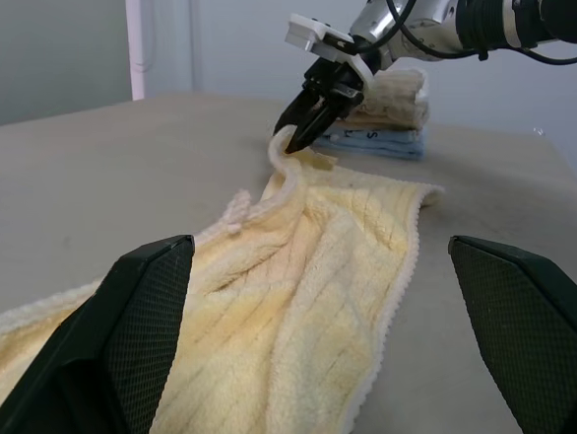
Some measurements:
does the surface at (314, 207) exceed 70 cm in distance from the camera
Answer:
No.
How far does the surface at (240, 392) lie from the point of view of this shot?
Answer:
Relative to the camera, the surface at (240, 392) sits at a depth of 16.3 cm.
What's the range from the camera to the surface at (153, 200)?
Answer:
The estimated depth of the surface at (153, 200) from the camera is 33.3 cm.
